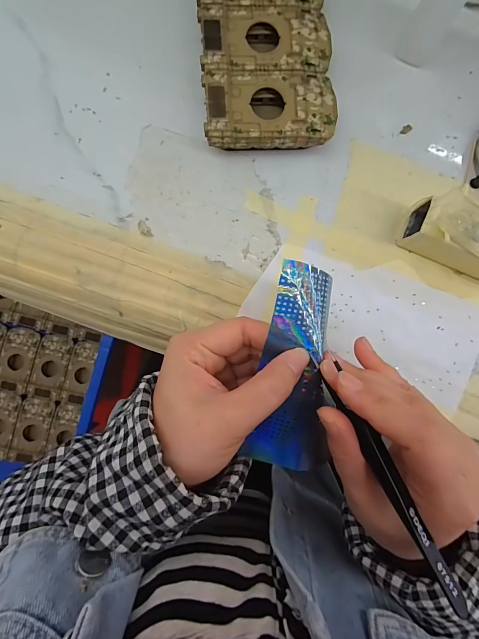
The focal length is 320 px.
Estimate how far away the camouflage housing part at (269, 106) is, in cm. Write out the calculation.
Endpoints: (206, 112), (337, 109)
Real size ≈ 9.9 cm
Size in pixels = √((337 − 206)² + (112 − 109)²) = 131 px
Distance from the camera = focal length × real size / size in pixels = 320 × 9.9 / 131 = 24.2 cm
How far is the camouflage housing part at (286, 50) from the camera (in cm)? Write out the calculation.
Endpoints: (201, 32), (330, 37)
Real size ≈ 10.0 cm
Size in pixels = √((330 − 201)² + (37 − 32)²) = 129 px
Distance from the camera = focal length × real size / size in pixels = 320 × 10.0 / 129 = 24.8 cm
